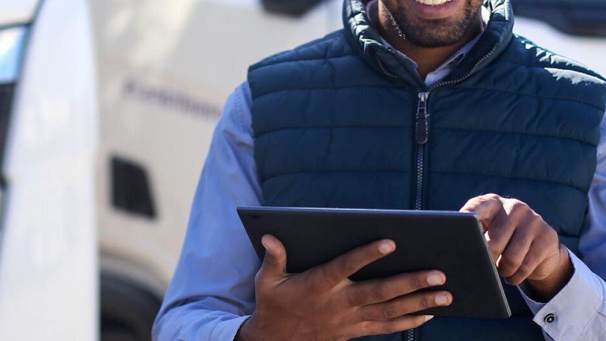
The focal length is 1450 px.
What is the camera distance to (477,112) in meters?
2.11

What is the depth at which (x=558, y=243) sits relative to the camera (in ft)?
6.46

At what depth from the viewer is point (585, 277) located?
6.47 ft

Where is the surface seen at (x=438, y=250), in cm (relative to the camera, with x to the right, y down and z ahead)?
(17, 10, 182)

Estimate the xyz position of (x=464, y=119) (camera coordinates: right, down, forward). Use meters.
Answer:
(0.23, -0.07, 2.11)

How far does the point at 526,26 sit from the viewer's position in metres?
4.02

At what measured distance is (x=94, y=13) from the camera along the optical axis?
182 inches

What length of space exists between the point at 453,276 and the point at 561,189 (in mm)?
323

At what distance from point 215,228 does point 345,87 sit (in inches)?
11.4

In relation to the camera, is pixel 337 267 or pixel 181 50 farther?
pixel 181 50

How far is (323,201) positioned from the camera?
6.89 ft

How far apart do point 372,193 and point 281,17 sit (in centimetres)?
202

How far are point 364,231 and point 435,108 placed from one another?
34 cm

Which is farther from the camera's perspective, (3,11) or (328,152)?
(3,11)

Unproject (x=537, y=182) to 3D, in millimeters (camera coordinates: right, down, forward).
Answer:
(330, 17, 2090)

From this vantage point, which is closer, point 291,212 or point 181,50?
point 291,212

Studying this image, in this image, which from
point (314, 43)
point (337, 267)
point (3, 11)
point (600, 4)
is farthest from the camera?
point (600, 4)

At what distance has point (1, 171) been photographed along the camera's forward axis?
3209mm

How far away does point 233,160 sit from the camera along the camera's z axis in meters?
2.20

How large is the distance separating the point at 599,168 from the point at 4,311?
5.15 feet

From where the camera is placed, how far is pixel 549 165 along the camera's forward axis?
2.09 m

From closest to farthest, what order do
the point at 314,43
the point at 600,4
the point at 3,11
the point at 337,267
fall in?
the point at 337,267
the point at 314,43
the point at 3,11
the point at 600,4

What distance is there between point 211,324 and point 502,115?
516 millimetres
